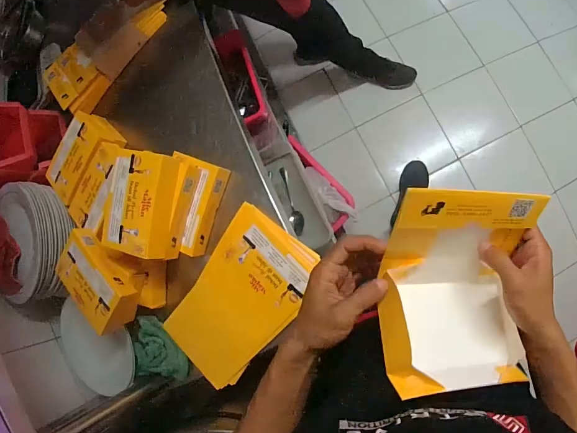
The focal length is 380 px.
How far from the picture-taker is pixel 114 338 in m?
0.702

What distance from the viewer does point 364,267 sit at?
1.406ft

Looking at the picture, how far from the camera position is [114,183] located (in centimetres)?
56.5

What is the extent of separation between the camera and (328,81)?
1.497m

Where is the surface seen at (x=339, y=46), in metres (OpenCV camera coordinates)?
(0.181, -0.693, 1.447)

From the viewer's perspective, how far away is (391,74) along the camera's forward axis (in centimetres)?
140.4

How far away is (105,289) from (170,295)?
0.163 metres

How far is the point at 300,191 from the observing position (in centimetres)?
103.0

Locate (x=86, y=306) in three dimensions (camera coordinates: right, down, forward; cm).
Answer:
(-36.0, 15.0, 58.3)

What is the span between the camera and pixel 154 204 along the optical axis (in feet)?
1.799

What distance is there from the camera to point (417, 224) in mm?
331

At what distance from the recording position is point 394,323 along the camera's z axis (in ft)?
1.178

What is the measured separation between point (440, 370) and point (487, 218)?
6.46 inches

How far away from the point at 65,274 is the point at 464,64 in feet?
4.923

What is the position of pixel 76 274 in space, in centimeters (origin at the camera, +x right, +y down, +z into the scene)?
(-37.5, 9.7, 58.5)
